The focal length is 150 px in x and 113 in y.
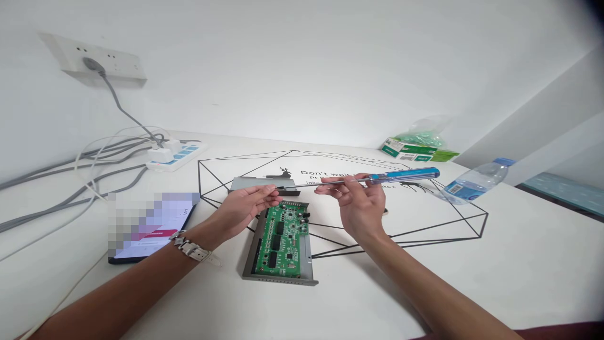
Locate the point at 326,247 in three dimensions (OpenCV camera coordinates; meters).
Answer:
(0.043, 0.188, 0.285)

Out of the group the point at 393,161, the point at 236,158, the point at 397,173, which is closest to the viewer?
the point at 397,173

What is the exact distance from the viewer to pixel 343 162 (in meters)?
0.67

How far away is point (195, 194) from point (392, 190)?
1.874 feet

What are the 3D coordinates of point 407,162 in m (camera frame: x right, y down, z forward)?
(0.505, -0.046, 0.801)

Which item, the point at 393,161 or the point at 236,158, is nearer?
the point at 236,158

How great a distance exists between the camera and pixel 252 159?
534mm

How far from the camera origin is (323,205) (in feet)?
1.25

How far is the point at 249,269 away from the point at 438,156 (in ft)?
3.35

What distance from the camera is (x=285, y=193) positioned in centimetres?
38.1

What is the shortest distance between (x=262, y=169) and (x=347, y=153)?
46.1 centimetres

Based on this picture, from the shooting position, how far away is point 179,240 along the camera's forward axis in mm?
169

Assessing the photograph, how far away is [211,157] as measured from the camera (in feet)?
1.59

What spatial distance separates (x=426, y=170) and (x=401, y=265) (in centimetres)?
16.9

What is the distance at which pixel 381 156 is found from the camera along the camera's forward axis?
0.80 metres

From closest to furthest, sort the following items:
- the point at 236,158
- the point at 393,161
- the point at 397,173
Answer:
1. the point at 397,173
2. the point at 236,158
3. the point at 393,161

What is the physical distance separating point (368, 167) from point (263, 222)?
0.55 meters

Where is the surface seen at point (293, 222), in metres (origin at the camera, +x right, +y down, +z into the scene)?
(-0.019, 0.143, 0.311)

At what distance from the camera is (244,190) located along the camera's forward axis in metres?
0.27

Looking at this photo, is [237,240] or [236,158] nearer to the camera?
[237,240]

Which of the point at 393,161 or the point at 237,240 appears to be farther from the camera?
the point at 393,161

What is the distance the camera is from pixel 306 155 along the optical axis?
65.4cm

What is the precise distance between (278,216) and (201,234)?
0.16m
